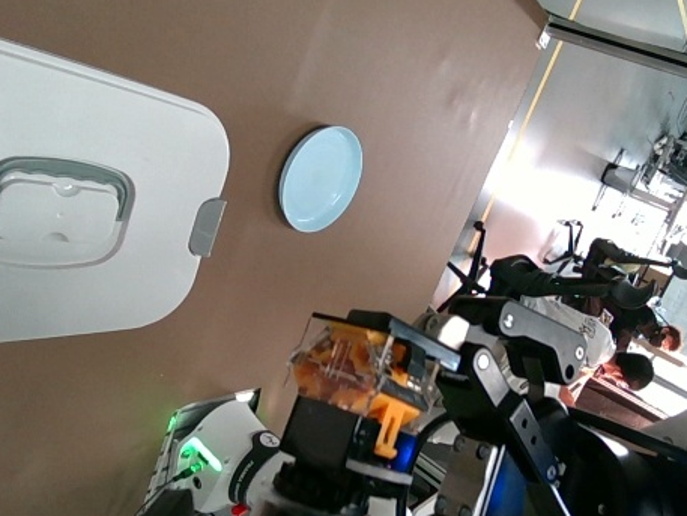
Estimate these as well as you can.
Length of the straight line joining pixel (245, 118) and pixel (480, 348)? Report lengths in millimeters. About 671 millimeters apart.
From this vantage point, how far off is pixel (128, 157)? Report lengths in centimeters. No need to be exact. Estimated at 53 centimeters.
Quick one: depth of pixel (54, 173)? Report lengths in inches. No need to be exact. 19 inches.
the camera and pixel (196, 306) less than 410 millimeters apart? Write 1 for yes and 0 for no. 0
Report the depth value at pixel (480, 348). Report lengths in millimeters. Maybe 206 millimeters.
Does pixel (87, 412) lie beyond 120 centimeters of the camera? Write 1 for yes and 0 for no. 0
